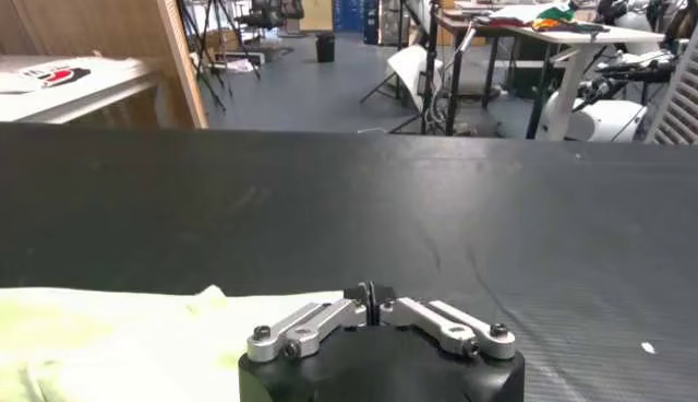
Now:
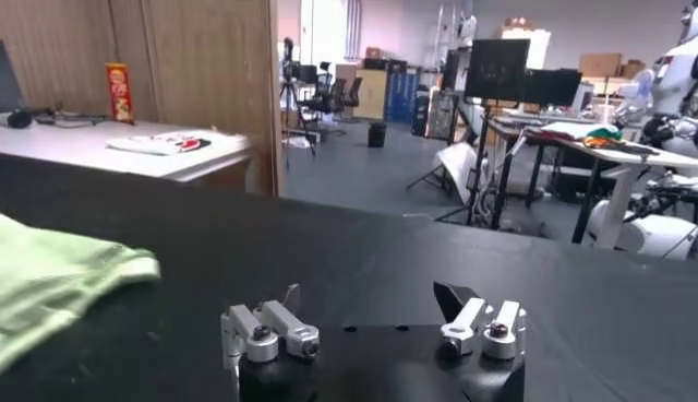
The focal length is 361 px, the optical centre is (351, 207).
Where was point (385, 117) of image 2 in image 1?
[334, 27]
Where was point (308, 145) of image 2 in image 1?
[251, 68]
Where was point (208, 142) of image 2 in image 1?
[87, 71]
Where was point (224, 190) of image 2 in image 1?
[86, 127]
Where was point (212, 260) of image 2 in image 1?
[33, 220]
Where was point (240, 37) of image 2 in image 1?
out of view
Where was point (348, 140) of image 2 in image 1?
[296, 57]
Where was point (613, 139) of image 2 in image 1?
[564, 19]
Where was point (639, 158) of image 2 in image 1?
[588, 37]
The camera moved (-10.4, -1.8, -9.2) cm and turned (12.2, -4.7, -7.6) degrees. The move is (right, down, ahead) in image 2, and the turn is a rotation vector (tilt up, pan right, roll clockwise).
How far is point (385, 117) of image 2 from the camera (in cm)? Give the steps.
In image 1: (334, 27)
Lens distortion: small
Without the rotation = (334, 27) rotated by (-12.2, 4.7, 7.6) degrees = (381, 116)
Parallax in x = 381 - 385 = -4 px, too small to triangulate
Estimated depth ~ 692.7 cm
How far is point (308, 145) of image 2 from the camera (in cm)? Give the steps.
In image 1: (251, 68)
Lens distortion: small
Without the rotation = (251, 68) rotated by (-12.2, 4.7, 7.6) degrees = (300, 143)
Parallax in x = 300 - 308 = -8 px, too small to triangulate
Estimated depth ~ 493.0 cm
